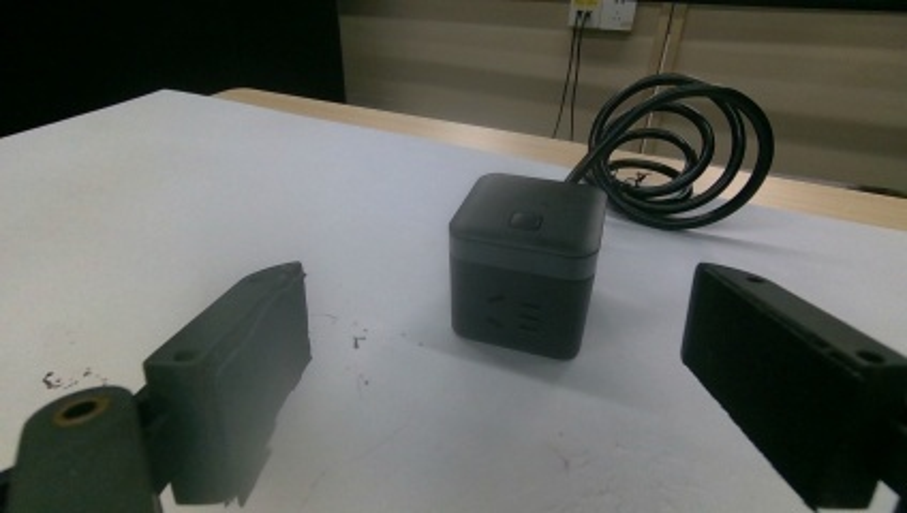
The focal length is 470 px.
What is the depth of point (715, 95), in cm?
24.5
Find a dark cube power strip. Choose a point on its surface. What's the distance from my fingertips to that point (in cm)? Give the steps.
Where the fingertips would meet: at (489, 283), depth ≈ 11.2 cm
Dark cube power strip: at (525, 263), depth ≈ 17.8 cm
Ahead = object depth − fingertip depth = 17.8 − 11.2 = 6.6 cm
Right of the fingertips ≈ 1.9 cm
Down from the fingertips ≈ -0.3 cm
Straight-line distance = √(ahead² + right² + down²) = √(6.6² + 1.9² + (-0.3)²) = 6.9 cm
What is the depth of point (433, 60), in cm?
152.2
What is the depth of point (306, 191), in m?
0.34
